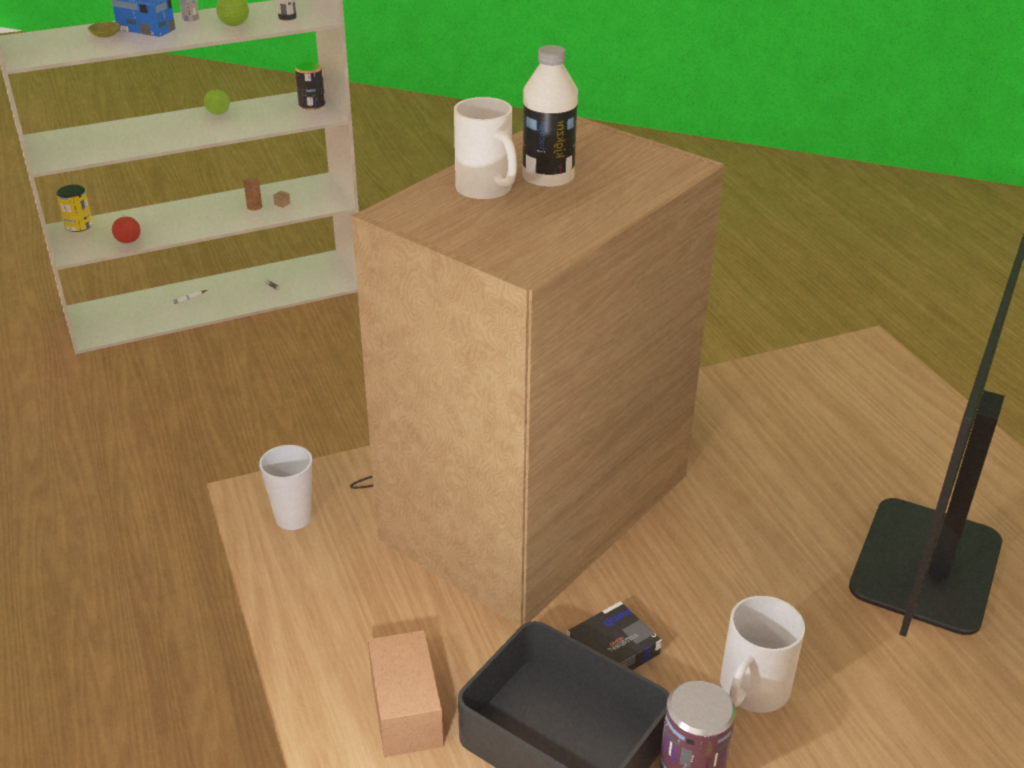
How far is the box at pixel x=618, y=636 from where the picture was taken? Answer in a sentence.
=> The z-distance from the camera to the box at pixel x=618, y=636 is 4.8 ft.
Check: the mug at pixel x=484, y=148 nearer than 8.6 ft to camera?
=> yes
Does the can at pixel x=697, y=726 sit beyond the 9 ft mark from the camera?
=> no
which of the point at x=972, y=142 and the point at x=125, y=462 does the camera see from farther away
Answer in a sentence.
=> Comparing the point at x=972, y=142 with the point at x=125, y=462, the object at greater depth is the point at x=972, y=142.
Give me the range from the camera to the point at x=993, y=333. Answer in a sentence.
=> The point at x=993, y=333 lies at roughly 4.2 ft from the camera.
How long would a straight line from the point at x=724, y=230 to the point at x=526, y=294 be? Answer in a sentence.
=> Measured point to point, the point at x=724, y=230 and the point at x=526, y=294 are 8.9 ft apart.
